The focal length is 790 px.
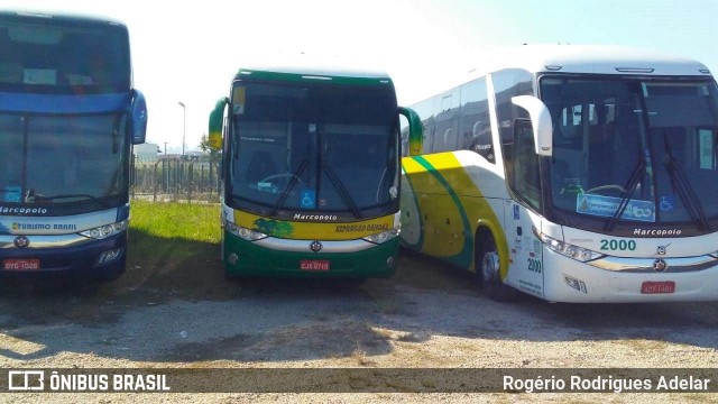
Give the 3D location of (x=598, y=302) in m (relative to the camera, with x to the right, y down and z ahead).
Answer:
(3.06, 1.28, 10.03)

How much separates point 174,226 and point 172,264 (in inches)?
164

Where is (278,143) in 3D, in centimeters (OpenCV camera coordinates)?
(-118, -86, 1155)

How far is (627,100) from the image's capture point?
10.5 metres

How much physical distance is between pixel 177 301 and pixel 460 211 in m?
4.98

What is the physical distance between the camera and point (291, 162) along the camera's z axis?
1149 cm

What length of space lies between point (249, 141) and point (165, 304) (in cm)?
268

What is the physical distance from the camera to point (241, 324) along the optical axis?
1006cm

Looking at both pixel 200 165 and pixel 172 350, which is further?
pixel 200 165

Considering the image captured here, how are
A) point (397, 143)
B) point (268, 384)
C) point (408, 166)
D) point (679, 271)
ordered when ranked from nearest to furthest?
1. point (268, 384)
2. point (679, 271)
3. point (397, 143)
4. point (408, 166)

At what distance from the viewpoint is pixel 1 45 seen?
442 inches

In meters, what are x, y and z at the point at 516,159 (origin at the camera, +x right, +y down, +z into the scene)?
(2.22, -0.59, 11.09)

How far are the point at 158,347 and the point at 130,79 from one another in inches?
180

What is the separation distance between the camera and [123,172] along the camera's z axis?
37.5 ft

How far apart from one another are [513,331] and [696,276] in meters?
2.40

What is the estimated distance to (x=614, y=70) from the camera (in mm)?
10586

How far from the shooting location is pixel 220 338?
9.27 metres

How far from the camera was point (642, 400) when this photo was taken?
710cm

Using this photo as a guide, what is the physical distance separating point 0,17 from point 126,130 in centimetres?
235

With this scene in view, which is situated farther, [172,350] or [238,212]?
[238,212]

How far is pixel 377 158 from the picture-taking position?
464 inches

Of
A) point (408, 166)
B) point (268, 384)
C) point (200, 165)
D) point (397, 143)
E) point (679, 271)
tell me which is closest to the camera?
point (268, 384)
